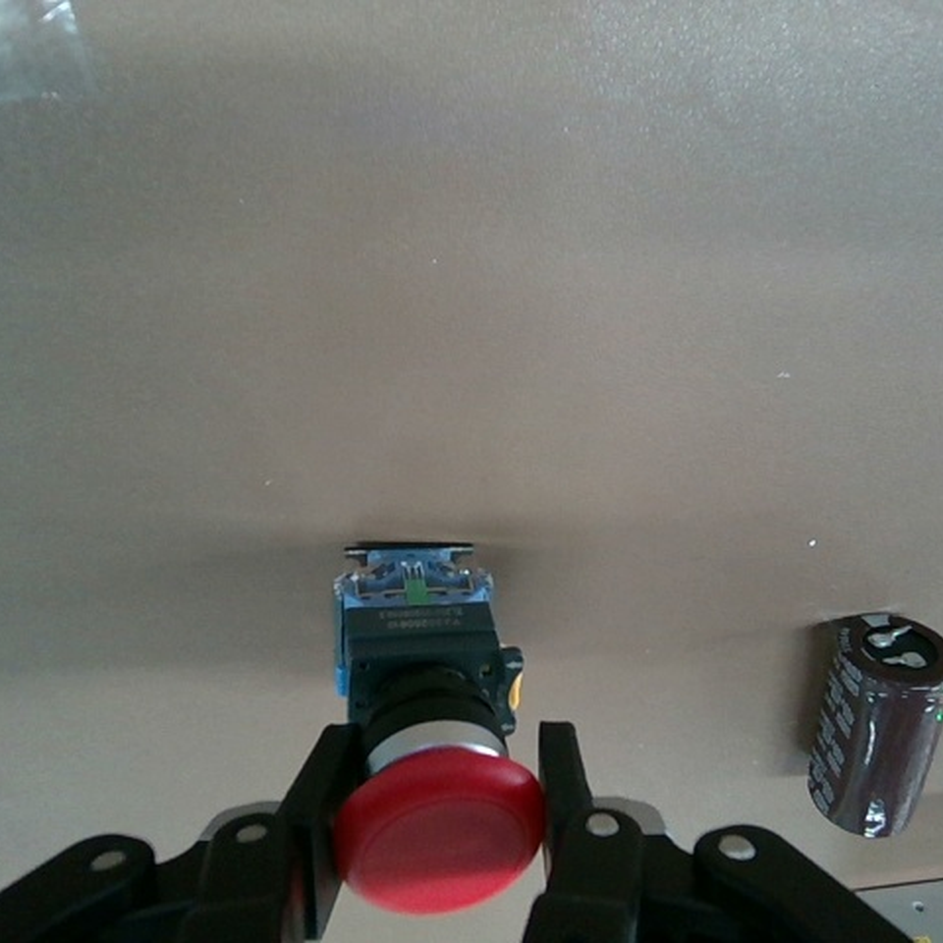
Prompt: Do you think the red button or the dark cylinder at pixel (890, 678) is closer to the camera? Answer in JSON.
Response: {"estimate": "red button"}

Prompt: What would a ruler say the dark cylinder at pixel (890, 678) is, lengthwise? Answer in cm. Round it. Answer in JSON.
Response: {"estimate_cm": 7}

